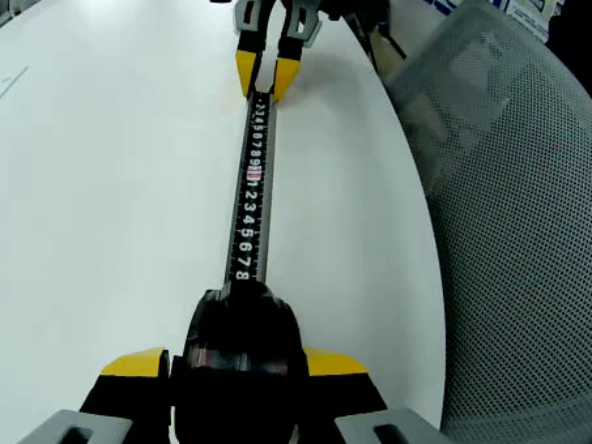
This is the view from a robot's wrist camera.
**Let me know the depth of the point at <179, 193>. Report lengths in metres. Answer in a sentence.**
It's roughly 0.197 m from the lens.

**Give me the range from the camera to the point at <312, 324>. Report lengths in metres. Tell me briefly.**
Depth: 0.174 m.

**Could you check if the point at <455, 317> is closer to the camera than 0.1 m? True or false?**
False

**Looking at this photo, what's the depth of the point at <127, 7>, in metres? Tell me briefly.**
Close to 0.376 m.

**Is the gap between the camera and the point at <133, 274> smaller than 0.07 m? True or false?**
False

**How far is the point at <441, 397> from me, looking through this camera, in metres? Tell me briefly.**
0.164 m, roughly.

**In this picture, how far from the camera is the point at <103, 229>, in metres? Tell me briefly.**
Close to 0.170 m.

